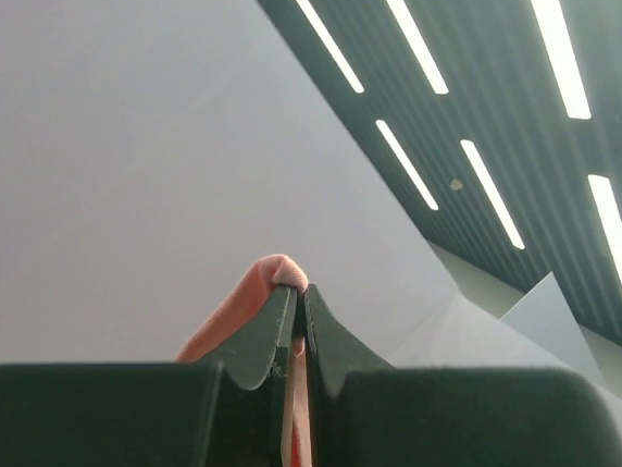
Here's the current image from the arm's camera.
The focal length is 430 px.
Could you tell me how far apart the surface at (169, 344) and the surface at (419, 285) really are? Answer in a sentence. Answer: The real-world distance between the surface at (169, 344) and the surface at (419, 285) is approximately 0.654 m.
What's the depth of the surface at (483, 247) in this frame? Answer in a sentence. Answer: The distance from the camera to the surface at (483, 247) is 5.037 m.
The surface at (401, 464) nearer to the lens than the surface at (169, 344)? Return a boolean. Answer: true
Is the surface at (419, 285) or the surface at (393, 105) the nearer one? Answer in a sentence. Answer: Depth-wise, of the surface at (419, 285) and the surface at (393, 105), the nearer is the surface at (419, 285).
